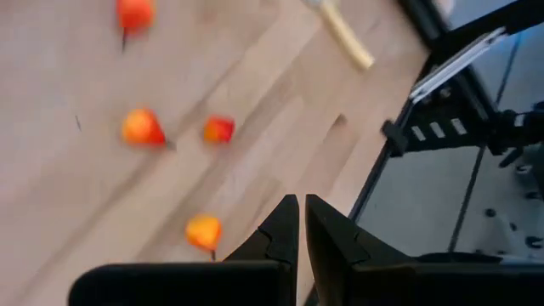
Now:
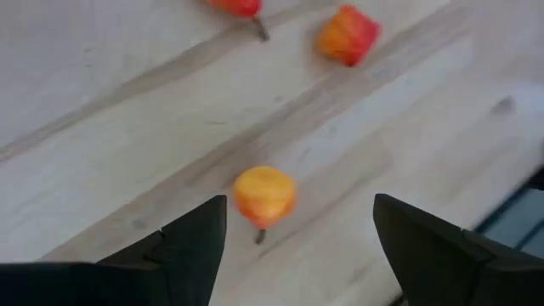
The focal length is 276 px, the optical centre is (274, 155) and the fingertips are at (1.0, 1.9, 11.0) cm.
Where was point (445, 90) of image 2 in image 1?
[296, 128]
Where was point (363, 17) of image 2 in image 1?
[221, 121]
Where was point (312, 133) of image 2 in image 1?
[221, 186]
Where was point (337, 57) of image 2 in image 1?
[219, 139]
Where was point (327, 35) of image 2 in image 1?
[207, 134]
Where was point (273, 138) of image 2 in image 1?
[198, 198]
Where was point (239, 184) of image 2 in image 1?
[187, 230]
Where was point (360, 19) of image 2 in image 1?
[220, 123]
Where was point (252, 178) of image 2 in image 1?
[192, 225]
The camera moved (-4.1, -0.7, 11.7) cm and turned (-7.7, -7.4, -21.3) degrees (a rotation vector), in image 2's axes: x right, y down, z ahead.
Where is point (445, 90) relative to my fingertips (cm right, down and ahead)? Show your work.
Same point in image 1: (296, 128)
Lens distortion: small
With the camera's turn undone = (296, 128) rotated by (7.7, 7.4, 21.3) degrees = (348, 107)
Parallax in x = 348 - 445 = -97 px
Pixels from centre = 348 - 274 = 74 px
Depth = (focal length * move right - pixels from centre * move ahead) / parallax = (276 * (-4.1) - 74 * 11.7) / (-97) = (-1131.6 - 865.8) / (-97) = -1997.4 / (-97) = 20.6 cm
Right of the camera: about 13.0 cm
Down from the camera: about -4.9 cm
Offset = (right, down, depth) - fingertips = (13.0, -4.9, 20.6) - (1.0, 1.9, 11.0) = (12.0, -6.8, 9.6) cm
Between the fingers? no
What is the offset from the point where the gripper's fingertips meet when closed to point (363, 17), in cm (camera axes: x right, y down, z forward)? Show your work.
Same point in image 1: (221, 121)
Lens distortion: small
With the camera's turn undone = (221, 121) rotated by (7.7, 7.4, 21.3) degrees = (279, 73)
Parallax in x = 279 - 363 = -84 px
Pixels from centre = 279 - 274 = 5 px
Depth = (focal length * move right - pixels from centre * move ahead) / parallax = (276 * (-4.1) - 5 * 11.7) / (-84) = (-1131.6 - 58.5) / (-84) = -1190.1 / (-84) = 14.2 cm
Right of the camera = (x - centre x) * depth / focal length = (363 - 274) * 14.2 / 276 = 4.6 cm
Down from the camera = (y - centre y) * depth / focal length = (17 - 155) * 14.2 / 276 = -7.1 cm
Offset = (right, down, depth) - fingertips = (4.6, -7.1, 14.2) - (1.0, 1.9, 11.0) = (3.6, -9.0, 3.2) cm
Between the fingers? no
